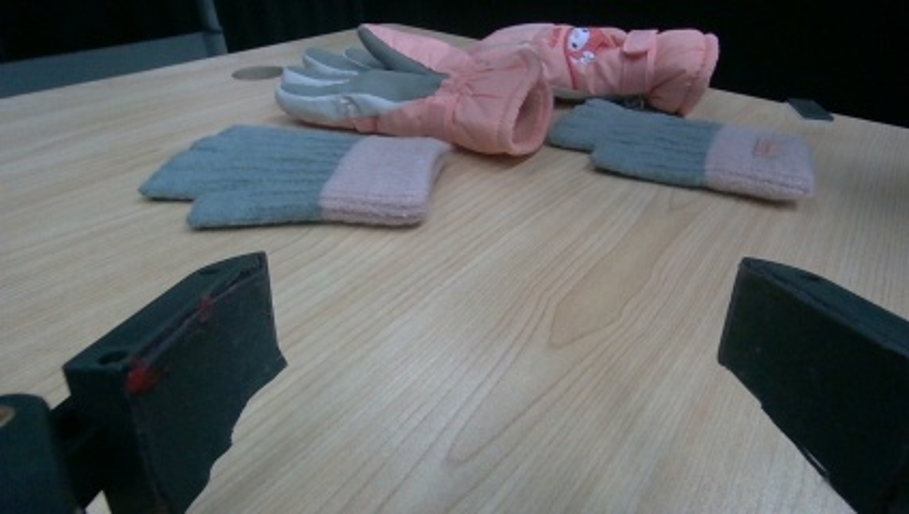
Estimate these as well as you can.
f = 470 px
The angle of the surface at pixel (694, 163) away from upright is 71°.
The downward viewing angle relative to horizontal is 37°.
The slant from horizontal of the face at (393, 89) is 19°.
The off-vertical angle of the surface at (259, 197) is 86°.
